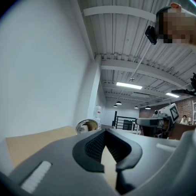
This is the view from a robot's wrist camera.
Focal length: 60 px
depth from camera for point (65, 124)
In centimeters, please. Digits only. 99.6
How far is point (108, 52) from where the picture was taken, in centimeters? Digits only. 160.8
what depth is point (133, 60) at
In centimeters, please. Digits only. 161.8
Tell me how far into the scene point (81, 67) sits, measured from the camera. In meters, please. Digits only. 1.252
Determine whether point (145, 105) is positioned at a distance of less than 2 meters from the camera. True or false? false
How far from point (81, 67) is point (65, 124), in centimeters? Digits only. 127.9
